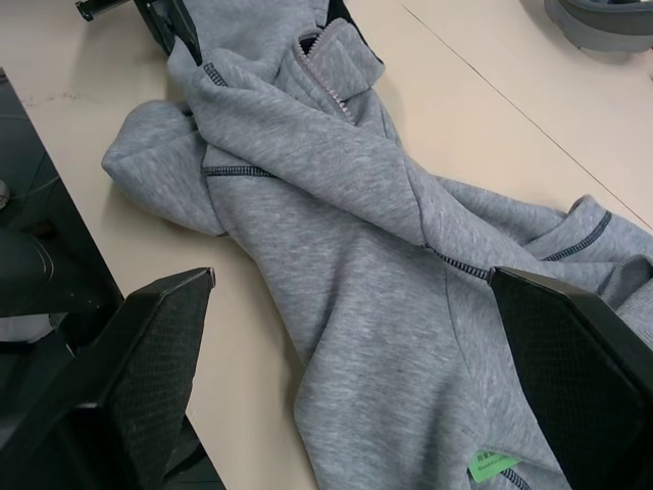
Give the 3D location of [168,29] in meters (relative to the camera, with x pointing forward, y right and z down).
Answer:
(0.288, -0.110, -0.155)

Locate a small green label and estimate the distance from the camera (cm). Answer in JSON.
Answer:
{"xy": [492, 463], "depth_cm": 21.3}

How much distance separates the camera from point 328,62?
0.289m

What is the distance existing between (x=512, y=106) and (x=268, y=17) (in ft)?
0.827

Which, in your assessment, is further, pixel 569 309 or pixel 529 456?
pixel 529 456

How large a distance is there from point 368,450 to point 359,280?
0.088m

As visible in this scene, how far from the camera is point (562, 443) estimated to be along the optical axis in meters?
0.072

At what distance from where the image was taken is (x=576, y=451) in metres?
0.068

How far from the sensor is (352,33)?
28.8cm

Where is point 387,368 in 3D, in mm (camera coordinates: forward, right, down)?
(210, 34, 65)

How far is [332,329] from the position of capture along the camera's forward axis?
0.214 metres

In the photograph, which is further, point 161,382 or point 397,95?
point 397,95

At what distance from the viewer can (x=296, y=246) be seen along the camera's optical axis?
0.230 meters

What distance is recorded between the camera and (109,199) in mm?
290

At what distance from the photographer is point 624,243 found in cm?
28.1

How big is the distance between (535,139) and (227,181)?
303 mm

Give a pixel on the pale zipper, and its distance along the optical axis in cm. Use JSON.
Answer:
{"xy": [327, 87], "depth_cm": 28.3}

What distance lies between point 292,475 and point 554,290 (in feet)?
0.657

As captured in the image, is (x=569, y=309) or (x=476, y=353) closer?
(x=569, y=309)
